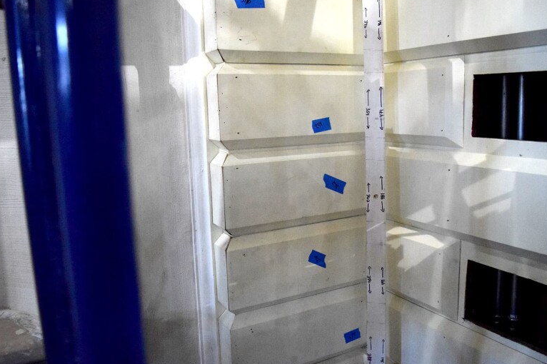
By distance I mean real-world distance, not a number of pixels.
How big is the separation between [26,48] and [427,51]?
1.43m

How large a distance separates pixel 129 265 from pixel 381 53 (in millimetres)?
1273

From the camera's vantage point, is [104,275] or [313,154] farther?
[313,154]

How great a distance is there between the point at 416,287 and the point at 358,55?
1.00 metres

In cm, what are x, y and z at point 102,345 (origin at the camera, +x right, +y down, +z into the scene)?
(-23, 22, 60)

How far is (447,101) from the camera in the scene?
5.25ft

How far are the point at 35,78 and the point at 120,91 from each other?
11 cm

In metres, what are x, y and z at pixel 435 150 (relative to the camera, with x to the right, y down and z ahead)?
(0.62, -0.12, 1.70)

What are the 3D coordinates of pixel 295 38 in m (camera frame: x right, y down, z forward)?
(0.09, -0.56, 1.75)

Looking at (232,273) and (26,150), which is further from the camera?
(232,273)

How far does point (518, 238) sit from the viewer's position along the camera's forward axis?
1.40 m

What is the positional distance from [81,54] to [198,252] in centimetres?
133

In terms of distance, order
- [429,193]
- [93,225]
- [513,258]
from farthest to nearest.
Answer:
[429,193], [513,258], [93,225]

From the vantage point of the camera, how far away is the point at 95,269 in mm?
587

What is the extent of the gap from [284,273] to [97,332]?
128 cm

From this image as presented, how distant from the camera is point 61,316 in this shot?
0.62 m

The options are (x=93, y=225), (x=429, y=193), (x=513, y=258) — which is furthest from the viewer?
(x=429, y=193)

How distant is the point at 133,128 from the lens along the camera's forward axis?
1624mm

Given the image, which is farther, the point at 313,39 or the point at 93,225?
the point at 313,39

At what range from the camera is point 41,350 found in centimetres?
158

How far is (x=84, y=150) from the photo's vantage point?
556 millimetres

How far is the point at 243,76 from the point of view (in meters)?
1.67

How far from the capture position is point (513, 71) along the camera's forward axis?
139 cm
